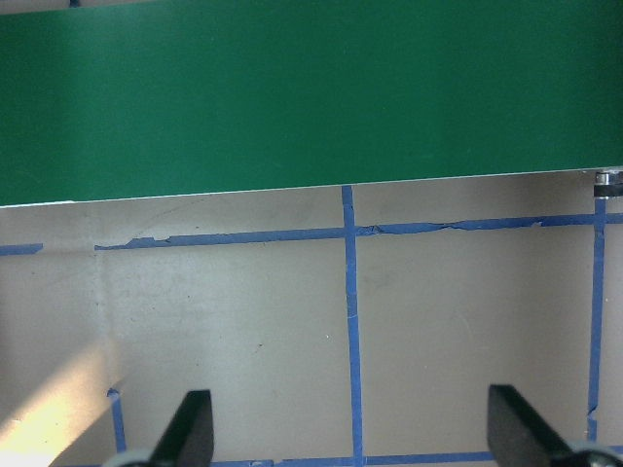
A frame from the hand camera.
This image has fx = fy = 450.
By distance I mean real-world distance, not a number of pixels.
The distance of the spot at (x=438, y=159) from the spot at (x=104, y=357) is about 0.375 m.
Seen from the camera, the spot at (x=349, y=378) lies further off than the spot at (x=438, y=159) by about 0.103 m.
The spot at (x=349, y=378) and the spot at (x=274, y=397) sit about 0.079 m from each other.
